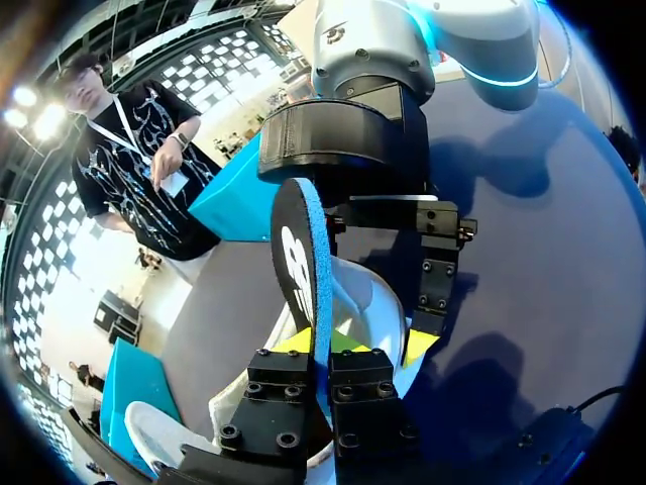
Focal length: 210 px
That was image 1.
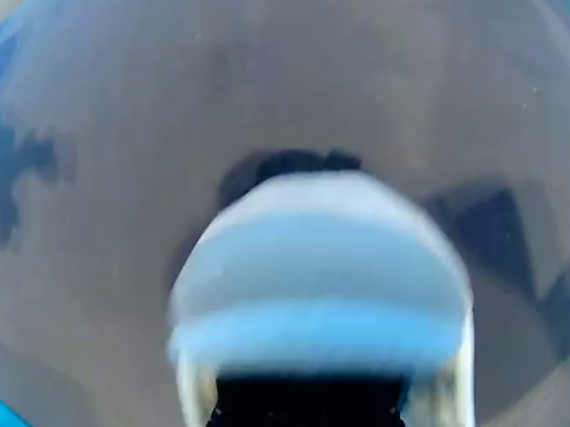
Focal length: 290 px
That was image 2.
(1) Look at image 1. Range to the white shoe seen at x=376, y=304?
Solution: Its depth is about 12.2cm.
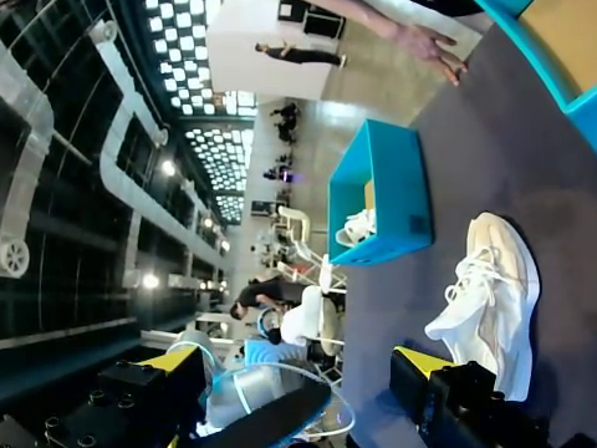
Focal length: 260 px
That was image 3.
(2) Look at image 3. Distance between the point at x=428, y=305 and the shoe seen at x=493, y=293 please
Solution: I get 27.1cm.
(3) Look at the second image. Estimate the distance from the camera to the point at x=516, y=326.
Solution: The point at x=516, y=326 sits about 13.0cm away.
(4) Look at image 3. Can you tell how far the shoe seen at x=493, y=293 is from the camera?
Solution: Depth: 24.3cm.
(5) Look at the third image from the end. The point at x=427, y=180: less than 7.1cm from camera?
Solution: Nope
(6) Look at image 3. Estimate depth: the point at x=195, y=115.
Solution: Maybe 692.9cm.
